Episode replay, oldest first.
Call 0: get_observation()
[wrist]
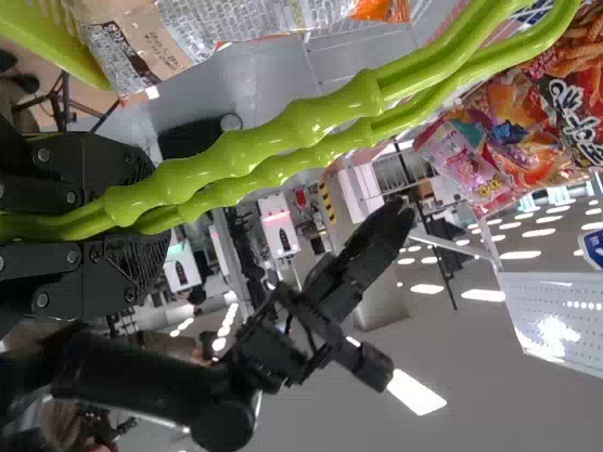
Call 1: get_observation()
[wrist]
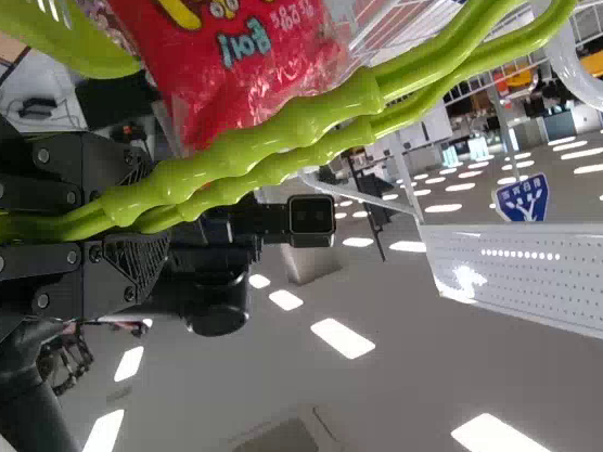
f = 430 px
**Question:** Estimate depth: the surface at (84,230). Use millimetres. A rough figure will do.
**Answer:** 139

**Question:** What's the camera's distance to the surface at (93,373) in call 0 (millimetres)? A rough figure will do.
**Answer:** 447

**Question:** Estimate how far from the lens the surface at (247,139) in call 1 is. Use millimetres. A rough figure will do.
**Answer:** 121

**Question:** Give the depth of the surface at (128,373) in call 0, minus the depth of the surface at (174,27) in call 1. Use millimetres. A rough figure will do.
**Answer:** 258

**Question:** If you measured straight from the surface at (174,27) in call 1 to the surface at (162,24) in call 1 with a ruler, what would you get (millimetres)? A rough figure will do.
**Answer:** 5

